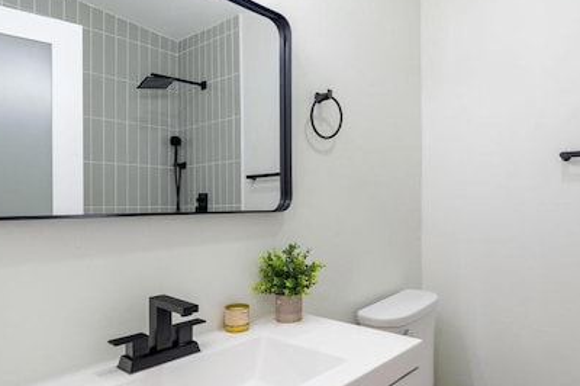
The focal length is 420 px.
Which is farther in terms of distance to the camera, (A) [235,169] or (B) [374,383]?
(A) [235,169]

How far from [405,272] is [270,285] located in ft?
2.82

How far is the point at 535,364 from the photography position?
5.23 feet

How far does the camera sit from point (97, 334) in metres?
0.93

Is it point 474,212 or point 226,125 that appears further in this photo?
point 474,212

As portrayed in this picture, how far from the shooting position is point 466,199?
1811 millimetres

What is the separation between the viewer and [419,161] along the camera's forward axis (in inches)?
76.8

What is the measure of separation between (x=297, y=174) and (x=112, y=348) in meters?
0.68

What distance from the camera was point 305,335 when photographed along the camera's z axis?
1.07 meters

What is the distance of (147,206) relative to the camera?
100cm

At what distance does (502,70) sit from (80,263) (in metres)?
1.67

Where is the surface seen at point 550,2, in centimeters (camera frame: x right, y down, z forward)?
(105, -77, 158)

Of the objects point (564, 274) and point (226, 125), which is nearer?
point (226, 125)

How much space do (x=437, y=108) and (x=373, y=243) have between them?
0.75 meters

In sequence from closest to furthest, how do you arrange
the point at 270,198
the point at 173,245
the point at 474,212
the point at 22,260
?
the point at 22,260 < the point at 173,245 < the point at 270,198 < the point at 474,212

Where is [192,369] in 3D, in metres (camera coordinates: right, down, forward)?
(-0.20, 0.38, 0.94)

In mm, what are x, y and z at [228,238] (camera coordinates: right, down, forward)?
(-156, 122, 1163)

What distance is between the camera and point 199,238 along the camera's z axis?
1102 millimetres

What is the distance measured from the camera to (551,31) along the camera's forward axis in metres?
1.57

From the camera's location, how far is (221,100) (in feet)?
3.76

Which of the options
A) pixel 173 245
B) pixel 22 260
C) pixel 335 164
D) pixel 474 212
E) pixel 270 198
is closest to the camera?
pixel 22 260

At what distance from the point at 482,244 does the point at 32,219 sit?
1.60 meters

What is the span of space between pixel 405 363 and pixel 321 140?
77 cm
